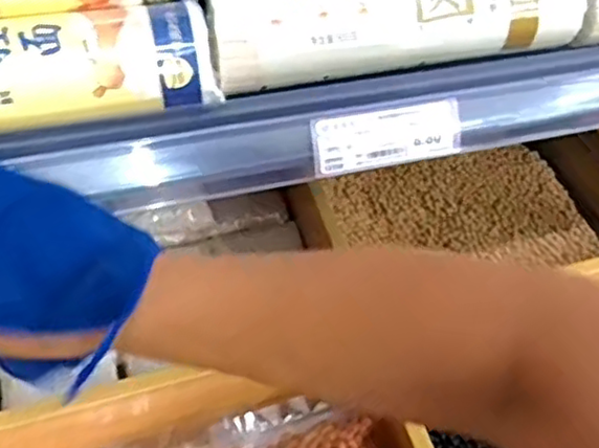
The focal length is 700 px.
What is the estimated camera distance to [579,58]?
0.46 meters

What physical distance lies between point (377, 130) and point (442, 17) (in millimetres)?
80

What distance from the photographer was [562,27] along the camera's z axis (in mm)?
450

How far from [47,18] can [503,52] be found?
0.28 metres

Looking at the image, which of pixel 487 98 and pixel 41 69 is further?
pixel 487 98

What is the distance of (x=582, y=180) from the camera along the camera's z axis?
0.87 meters

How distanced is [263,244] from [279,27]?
488mm

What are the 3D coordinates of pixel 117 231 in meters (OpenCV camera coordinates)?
(-0.101, 0.004, 0.396)

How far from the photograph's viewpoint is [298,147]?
16.80 inches

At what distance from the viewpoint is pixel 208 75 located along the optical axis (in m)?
0.39

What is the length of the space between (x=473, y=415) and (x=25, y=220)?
24.0 cm

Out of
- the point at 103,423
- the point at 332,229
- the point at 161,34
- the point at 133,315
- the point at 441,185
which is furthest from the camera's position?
the point at 441,185

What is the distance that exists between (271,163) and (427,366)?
18.9cm

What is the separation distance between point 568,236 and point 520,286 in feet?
2.06

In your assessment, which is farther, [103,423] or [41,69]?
[103,423]

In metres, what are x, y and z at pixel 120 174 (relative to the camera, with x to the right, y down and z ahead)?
(-0.105, -0.030, 0.416)

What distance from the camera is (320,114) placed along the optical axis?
424 mm

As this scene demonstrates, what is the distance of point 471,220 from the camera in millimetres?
874

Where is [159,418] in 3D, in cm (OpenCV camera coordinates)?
(-11.6, 16.1, 61.3)

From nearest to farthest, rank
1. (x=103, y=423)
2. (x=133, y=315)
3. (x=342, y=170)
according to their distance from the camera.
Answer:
(x=133, y=315) < (x=342, y=170) < (x=103, y=423)

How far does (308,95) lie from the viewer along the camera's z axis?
41.9cm

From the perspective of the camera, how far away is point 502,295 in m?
0.26
